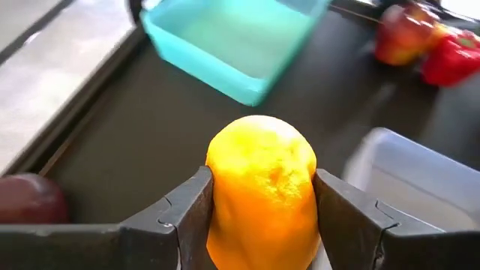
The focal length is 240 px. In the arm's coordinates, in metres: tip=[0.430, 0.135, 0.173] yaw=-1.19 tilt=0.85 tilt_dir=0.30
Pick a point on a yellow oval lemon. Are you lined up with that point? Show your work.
Yellow oval lemon: pixel (261, 187)
Where the gripper would land if lowered straight down: (264, 179)
Offset right in the picture ≈ -0.005 m
Offset up in the picture ≈ -0.010 m
Picture right, in the arm's axes = (cos(yaw), sin(yaw)) = (cos(-1.19), sin(-1.19)) = (0.372, -0.928)
Picture up, in the arm's axes = (-sin(yaw), cos(yaw)) = (0.928, 0.372)
Move = offset right * picture right + offset up * picture up = -0.005 * (0.372, -0.928) + (-0.010) * (0.928, 0.372) = (-0.011, 0.001) m
New position = tip + move = (0.430, 0.135) + (-0.011, 0.001) = (0.419, 0.136) m
Distance to move = sqrt((-0.011)^2 + 0.001^2) = 0.011 m
Lined up (within 0.02 m)? 0.011 < 0.02, so yes
